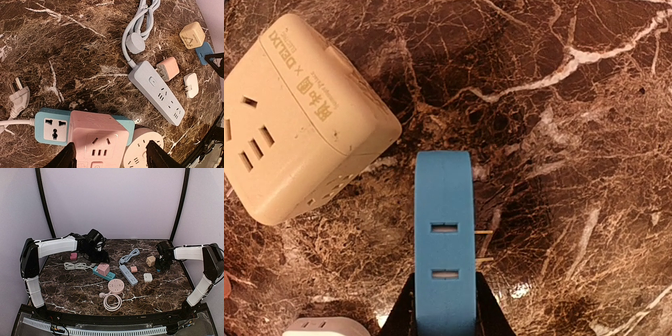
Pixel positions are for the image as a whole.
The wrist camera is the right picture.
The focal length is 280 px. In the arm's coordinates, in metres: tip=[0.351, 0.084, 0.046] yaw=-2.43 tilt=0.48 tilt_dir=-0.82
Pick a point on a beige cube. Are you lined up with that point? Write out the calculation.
Beige cube: pixel (299, 120)
Where the gripper would land: (445, 284)
Gap right in the picture ≈ -0.043 m
Gap up in the picture ≈ 0.059 m
Picture right, in the arm's axes = (cos(yaw), sin(yaw)) = (cos(-2.43), sin(-2.43)) = (-0.757, -0.653)
Picture up, in the arm's axes = (-sin(yaw), cos(yaw)) = (0.653, -0.757)
Move = gap right × picture right + gap up × picture up = -0.043 × (-0.757, -0.653) + 0.059 × (0.653, -0.757) = (0.071, -0.017) m
Target = tip + move = (0.351, 0.084) + (0.071, -0.017) = (0.422, 0.067) m
Length of the move = √(0.071² + (-0.017)²) = 0.073 m
Lined up (within 0.02 m)? 0.073 ≥ 0.02, so no
